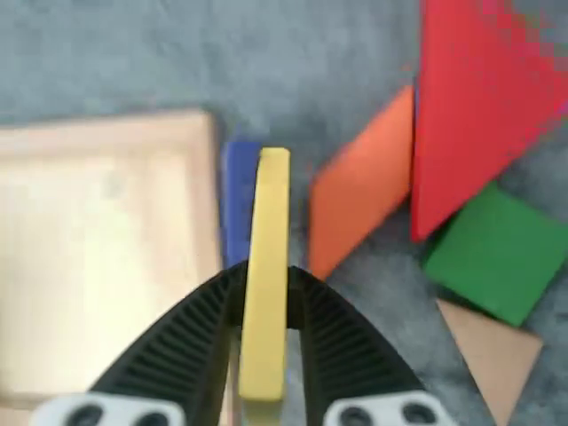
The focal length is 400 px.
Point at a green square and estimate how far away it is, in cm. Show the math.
Location: (498, 253)
Edge pixels: (469, 301), (527, 204)
Size in pixels = √((527 - 469)² + (301 - 204)²) = 113 px
True size ≈ 3.8 cm
Distance from the camera = focal length · true size / size in pixels = 400 · 3.8 / 113 = 13.5 cm
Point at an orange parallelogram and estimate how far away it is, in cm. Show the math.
Location: (359, 195)
Edge pixels: (337, 154), (393, 211)
Size in pixels = √((393 - 337)² + (211 - 154)²) = 80 px
True size ≈ 2.8 cm
Distance from the camera = focal length · true size / size in pixels = 400 · 2.8 / 80 = 14.0 cm
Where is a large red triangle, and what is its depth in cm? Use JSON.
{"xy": [470, 106], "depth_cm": 13.2}
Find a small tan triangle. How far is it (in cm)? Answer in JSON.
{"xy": [493, 351], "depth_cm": 13.8}
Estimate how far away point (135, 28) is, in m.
0.165
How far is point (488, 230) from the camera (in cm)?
13.8
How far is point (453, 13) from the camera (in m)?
0.132
